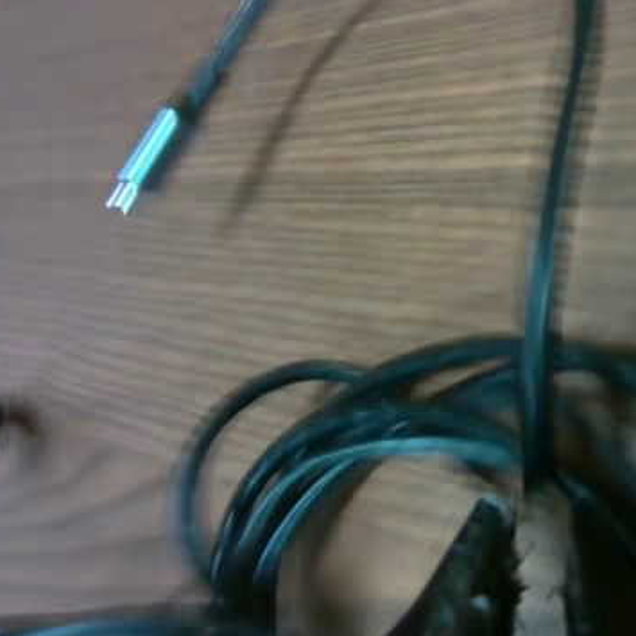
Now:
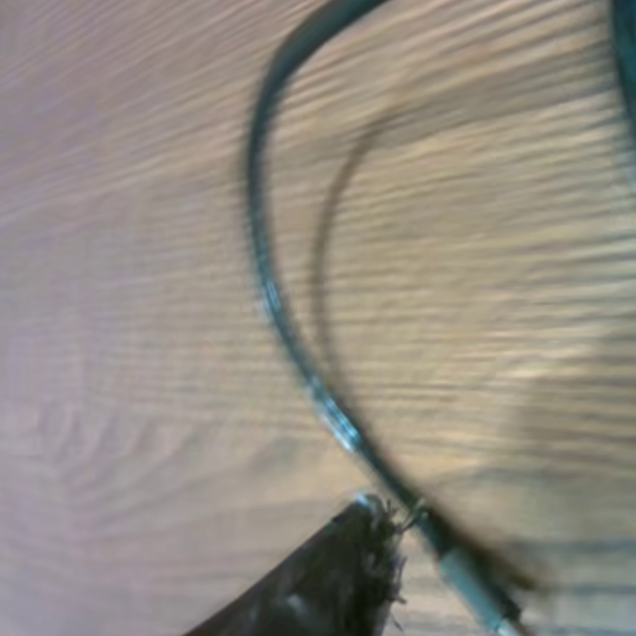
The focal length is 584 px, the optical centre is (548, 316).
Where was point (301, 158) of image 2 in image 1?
[403, 194]
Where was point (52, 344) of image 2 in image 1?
[12, 328]
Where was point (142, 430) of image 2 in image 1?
[93, 456]
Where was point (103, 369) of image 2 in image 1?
[67, 371]
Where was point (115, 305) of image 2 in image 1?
[110, 302]
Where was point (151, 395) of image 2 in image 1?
[120, 416]
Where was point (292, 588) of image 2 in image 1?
on the gripper
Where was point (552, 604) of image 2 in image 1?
out of view
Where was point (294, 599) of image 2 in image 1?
on the gripper
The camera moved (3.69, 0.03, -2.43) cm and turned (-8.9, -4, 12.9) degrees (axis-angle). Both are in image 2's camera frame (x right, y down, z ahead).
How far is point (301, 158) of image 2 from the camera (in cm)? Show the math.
Same point in image 1: (403, 194)
Lens distortion: small
Corrected for the turn = (403, 194) rotated by (8.9, 4, -12.9) degrees = (406, 132)
Shift in x = 406 - 301 = 105 px
Pixels from centre = 406 - 548 = -142 px
Depth = (focal length · move right - pixels from centre · move ahead) / shift = (584 · 3.69 - (-142) · (-2.43)) / 105 = (2154.96 - 345.06) / 105 = 1809.9 / 105 = 17.2 cm
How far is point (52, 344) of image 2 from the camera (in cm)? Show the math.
Same point in image 1: (12, 328)
Lens distortion: too large to triangulate
Depth by eye ≈ 25.8 cm
